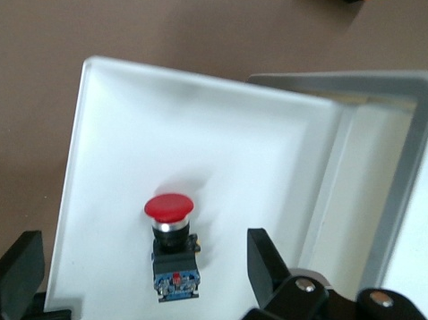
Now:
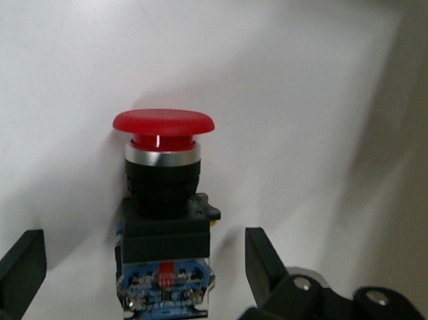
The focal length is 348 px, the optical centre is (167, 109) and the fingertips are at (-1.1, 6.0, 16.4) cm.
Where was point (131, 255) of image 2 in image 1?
[158, 270]
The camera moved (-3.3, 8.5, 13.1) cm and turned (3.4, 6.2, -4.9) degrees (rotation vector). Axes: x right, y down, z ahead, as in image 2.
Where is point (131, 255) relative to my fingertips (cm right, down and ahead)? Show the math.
Match in image 1: (158, 270)
Lens distortion: small
Without the rotation = (158, 270) rotated by (-3.4, -6.2, 4.9) degrees = (104, 295)
Parallax in y = 295 − 255 = 40 px
Pixels from centre = 295 − 109 = 186 px
Depth = (focal length × move down − pixels from centre × move ahead) / parallax = (348 × 8.5 − 186 × 13.1) / 40 = (2958 − 2436.6) / 40 = 521.4 / 40 = 13.0 cm
Right of the camera = (x − centre x) × depth / focal length = (131 − 167) × 13.0 / 348 = -1.3 cm
Down from the camera = (y − centre y) × depth / focal length = (255 − 109) × 13.0 / 348 = 5.5 cm
From the fingertips = (right, down, depth) − fingertips = (-1.3, 5.5, 13.0) − (-1.1, 6.0, 16.4) = (-0.2, -0.5, -3.4) cm
If I closed now, would that point be between the fingertips? maybe
